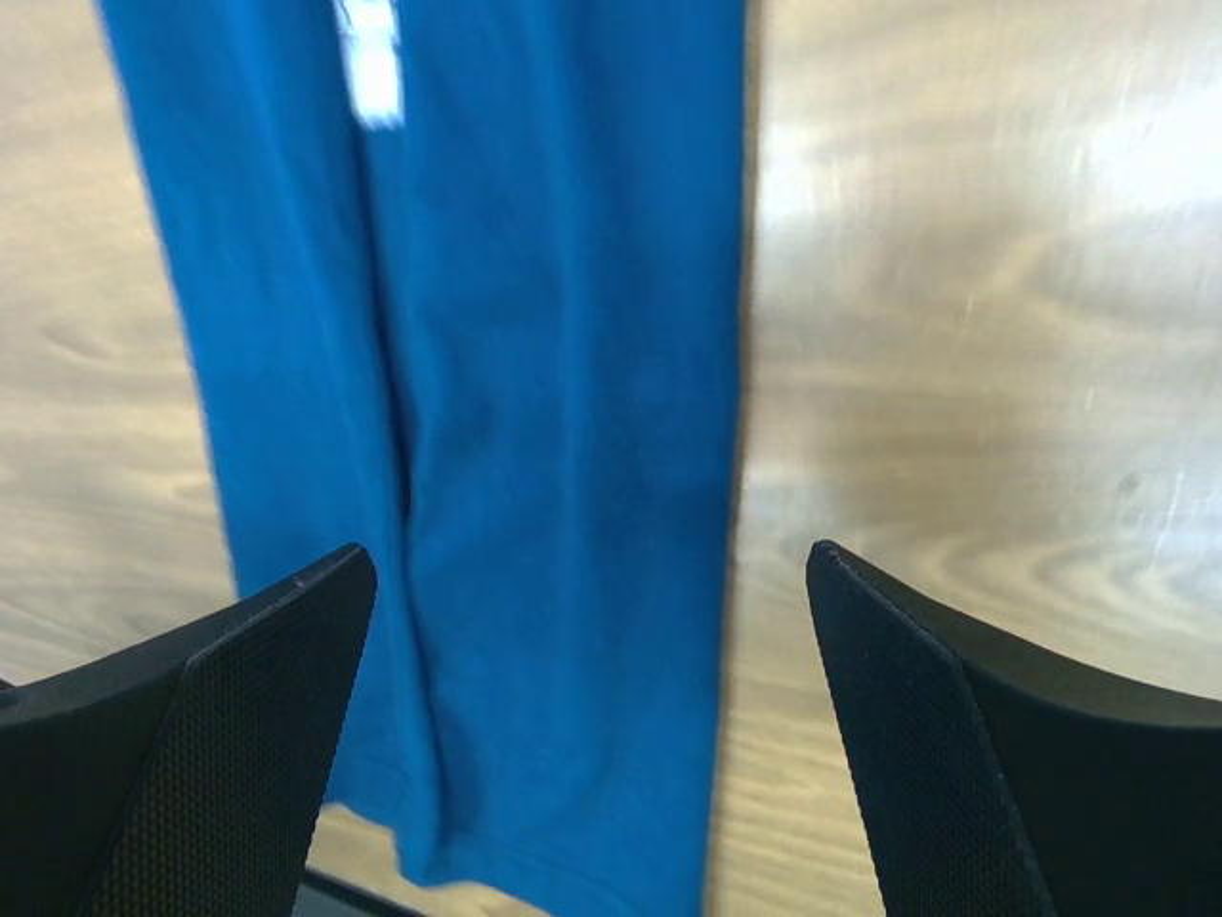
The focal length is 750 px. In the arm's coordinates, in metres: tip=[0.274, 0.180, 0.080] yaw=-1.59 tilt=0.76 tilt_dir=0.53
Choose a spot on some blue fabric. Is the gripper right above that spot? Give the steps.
Blue fabric: pixel (461, 316)
Going straight down, the gripper lands at: (697, 482)
Gap right in the picture ~ -0.074 m
Gap up in the picture ~ 0.044 m
Picture right, in the arm's axes = (cos(yaw), sin(yaw)) = (cos(-1.59), sin(-1.59)) = (-0.019, -1.000)
Picture up, in the arm's axes = (-sin(yaw), cos(yaw)) = (1.000, -0.019)
Move = gap right * picture right + gap up * picture up = -0.074 * (-0.019, -1.000) + 0.044 * (1.000, -0.019) = (0.045, 0.073) m
Goal = tip + move = (0.274, 0.180) + (0.045, 0.073) = (0.319, 0.253) m
Distance to move = sqrt(0.045**2 + 0.073**2) = 0.086 m
Lined up (within 0.02 m)? 0.086 >= 0.02, so no
